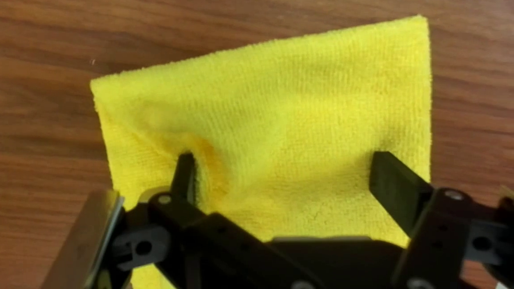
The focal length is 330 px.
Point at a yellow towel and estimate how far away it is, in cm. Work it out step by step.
Position in the image: (281, 108)
Edges: (113, 181), (429, 127)
Size in pixels = sqrt((429 - 113)^2 + (181 - 127)^2) = 321 px
True size: about 15.3 cm
Depth = focal length * true size / size in pixels = 330 * 15.3 / 321 = 15.7 cm
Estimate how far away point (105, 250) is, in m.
0.090
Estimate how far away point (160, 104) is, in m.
0.147
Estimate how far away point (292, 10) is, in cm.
14.7
